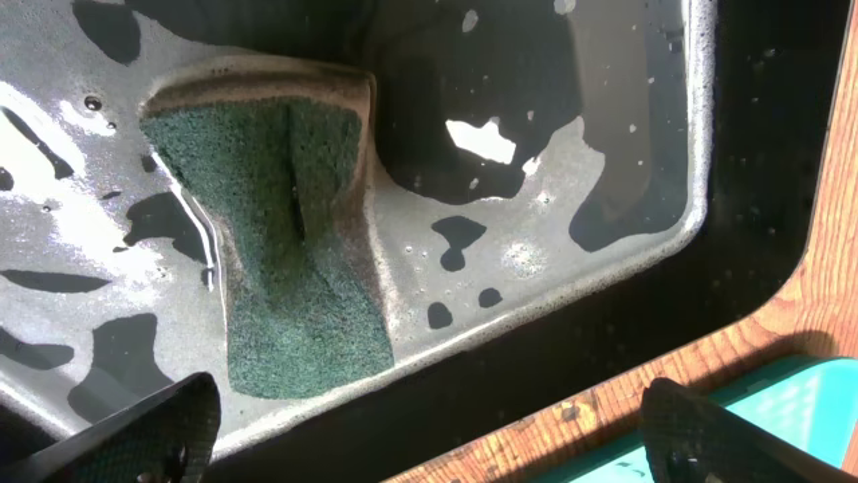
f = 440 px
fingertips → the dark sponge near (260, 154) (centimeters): 6.4
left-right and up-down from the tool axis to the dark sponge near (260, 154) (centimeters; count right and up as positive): (-3.6, 4.8)
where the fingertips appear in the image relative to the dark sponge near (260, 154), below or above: below
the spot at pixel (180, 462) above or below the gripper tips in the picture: below
